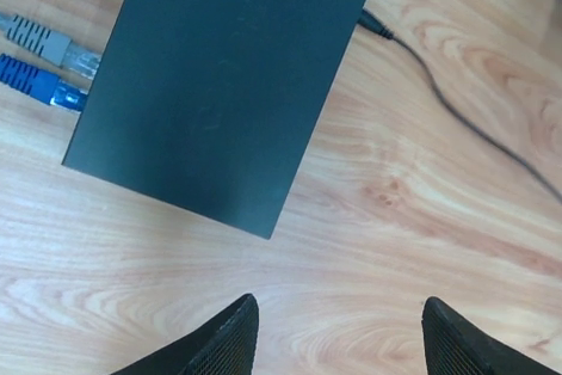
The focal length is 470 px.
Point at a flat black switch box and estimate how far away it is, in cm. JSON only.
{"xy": [222, 74], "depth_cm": 21.4}
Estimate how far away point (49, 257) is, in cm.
22.2
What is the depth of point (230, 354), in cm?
11.1
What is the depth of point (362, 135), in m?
0.277
